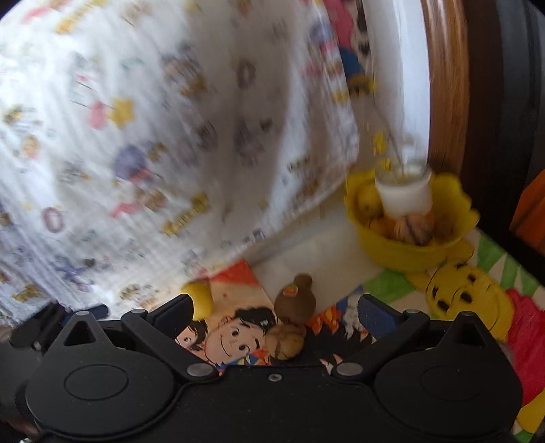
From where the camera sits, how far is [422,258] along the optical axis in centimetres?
31.3

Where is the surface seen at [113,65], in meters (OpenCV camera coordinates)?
(-0.160, -0.168, 0.171)

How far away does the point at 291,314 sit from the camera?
0.326 meters

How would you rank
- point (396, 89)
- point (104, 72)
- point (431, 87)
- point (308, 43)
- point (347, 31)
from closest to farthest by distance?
1. point (104, 72)
2. point (308, 43)
3. point (347, 31)
4. point (431, 87)
5. point (396, 89)

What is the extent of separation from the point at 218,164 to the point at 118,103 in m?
0.139

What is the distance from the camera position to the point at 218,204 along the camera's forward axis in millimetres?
319

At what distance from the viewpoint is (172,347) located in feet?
0.212

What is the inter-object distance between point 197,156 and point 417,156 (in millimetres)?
418

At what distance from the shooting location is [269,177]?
355mm

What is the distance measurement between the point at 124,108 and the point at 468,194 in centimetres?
62.2

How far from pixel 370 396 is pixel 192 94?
27.2 centimetres

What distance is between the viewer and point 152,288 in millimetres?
336

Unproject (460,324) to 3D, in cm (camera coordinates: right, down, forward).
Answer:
(6.6, 3.2, 6.9)

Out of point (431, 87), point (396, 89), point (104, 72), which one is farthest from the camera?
point (396, 89)

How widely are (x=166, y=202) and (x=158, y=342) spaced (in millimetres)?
237

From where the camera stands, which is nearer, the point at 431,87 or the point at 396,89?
the point at 431,87

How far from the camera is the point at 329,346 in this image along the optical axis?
31.6cm

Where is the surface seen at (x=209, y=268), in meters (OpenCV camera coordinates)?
(-0.103, 0.051, 0.390)

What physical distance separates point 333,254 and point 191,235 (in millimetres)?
244

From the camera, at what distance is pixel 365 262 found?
1.342ft

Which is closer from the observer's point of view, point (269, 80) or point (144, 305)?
point (269, 80)

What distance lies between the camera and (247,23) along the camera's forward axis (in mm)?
220

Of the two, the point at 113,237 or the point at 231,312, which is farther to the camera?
the point at 231,312
